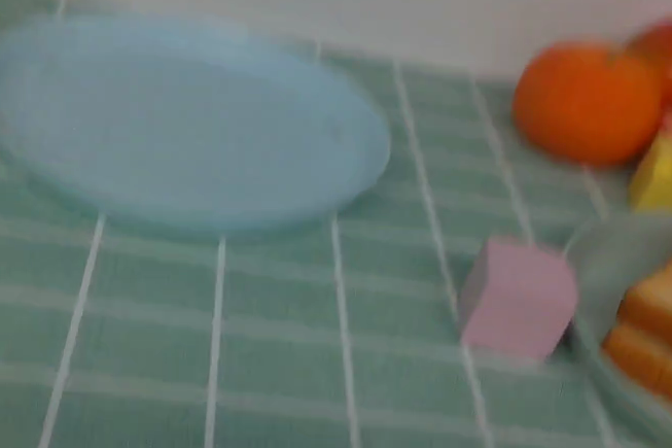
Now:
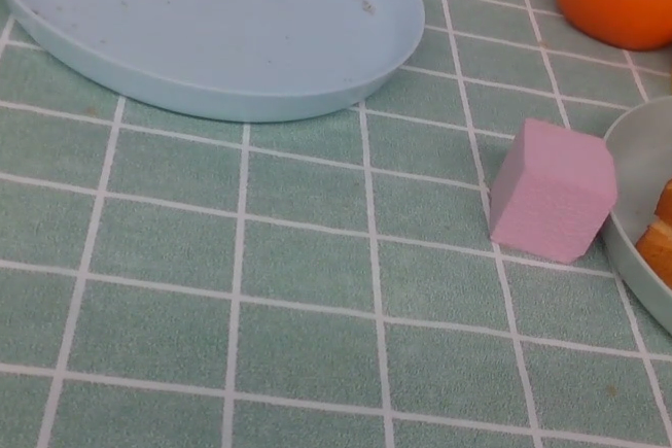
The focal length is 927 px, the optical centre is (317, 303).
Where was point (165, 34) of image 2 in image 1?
[145, 160]
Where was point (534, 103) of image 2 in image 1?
[498, 217]
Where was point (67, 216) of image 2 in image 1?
[46, 326]
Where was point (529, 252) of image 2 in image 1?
[498, 352]
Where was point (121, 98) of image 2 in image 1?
[103, 217]
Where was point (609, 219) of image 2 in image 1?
[572, 324]
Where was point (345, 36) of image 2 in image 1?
[315, 159]
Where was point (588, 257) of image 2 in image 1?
[554, 357]
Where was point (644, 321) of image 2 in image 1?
[612, 415]
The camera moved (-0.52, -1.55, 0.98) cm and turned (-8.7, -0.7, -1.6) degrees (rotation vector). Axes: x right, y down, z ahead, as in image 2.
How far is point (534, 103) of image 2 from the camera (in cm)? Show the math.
Same point in image 1: (498, 217)
Lens distortion: small
With the camera's turn undone = (498, 217) rotated by (8.7, 0.7, 1.6) degrees = (519, 77)
Parallax in y = 77 - 103 = -26 px
Pixels from centre = 77 - 303 = -226 px
Depth = (focal length * move down - pixels from centre * move ahead) / parallax = (927 * (-1.55) - (-226) * 0.98) / (-26) = (-1436.85 - (-221.48)) / (-26) = -1215.37 / (-26) = 46.7 cm
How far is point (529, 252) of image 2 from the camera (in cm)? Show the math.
Same point in image 1: (498, 352)
Lens distortion: small
With the camera's turn undone = (498, 352) rotated by (8.7, 0.7, 1.6) degrees = (511, 216)
Parallax in y = 216 - 252 = -36 px
Pixels from centre = 216 - 303 = -87 px
Depth = (focal length * move down - pixels from centre * move ahead) / parallax = (927 * (-1.55) - (-87) * 0.98) / (-36) = (-1436.85 - (-85.26)) / (-36) = -1351.59 / (-36) = 37.5 cm
